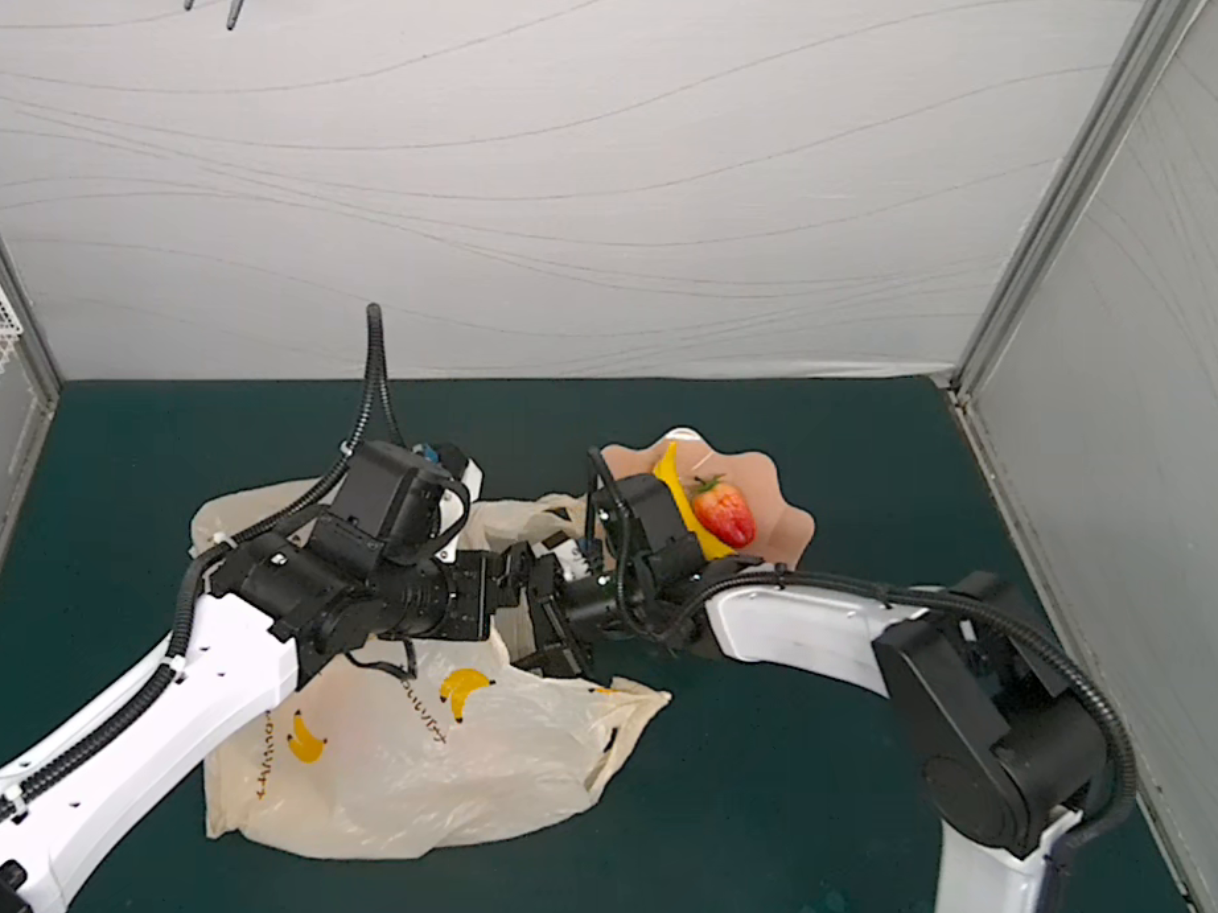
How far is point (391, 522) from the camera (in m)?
0.600
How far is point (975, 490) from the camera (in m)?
1.158
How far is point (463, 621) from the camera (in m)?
0.699
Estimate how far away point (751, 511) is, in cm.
107.2
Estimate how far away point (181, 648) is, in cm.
50.5
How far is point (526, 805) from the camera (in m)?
0.819
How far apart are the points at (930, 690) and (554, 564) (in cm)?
37.7
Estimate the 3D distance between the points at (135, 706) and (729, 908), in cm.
58.8
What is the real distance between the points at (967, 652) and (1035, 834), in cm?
10.5
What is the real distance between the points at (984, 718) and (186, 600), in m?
0.436
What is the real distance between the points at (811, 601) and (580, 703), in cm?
22.7
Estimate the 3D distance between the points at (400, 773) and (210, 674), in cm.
32.4
